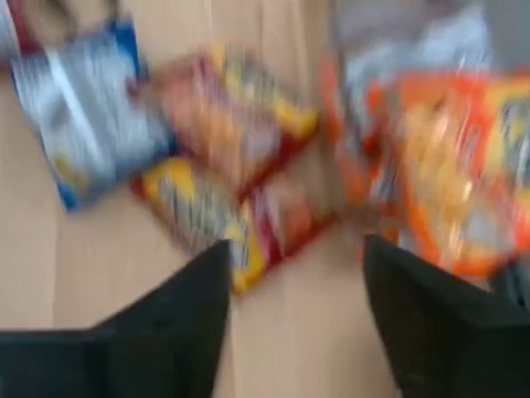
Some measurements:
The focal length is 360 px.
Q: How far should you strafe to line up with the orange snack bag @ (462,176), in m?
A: right: 0.118 m
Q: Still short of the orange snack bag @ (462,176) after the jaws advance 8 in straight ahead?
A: nope
